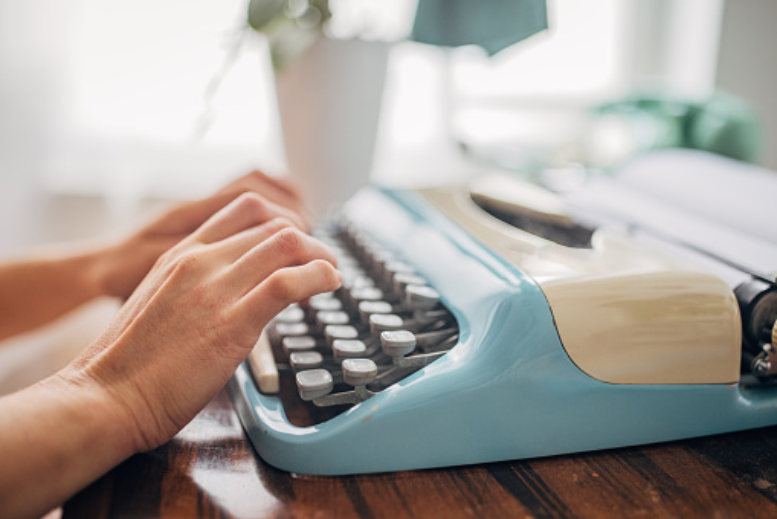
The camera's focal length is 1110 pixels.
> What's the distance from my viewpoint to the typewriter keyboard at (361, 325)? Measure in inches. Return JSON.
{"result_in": 20.4}
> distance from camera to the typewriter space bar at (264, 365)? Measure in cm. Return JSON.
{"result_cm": 48.7}
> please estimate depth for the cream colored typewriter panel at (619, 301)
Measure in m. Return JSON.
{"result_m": 0.459}
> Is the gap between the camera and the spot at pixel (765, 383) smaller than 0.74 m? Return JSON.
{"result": true}
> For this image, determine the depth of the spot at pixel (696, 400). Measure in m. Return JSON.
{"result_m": 0.470}
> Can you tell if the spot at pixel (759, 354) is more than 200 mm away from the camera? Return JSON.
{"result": true}
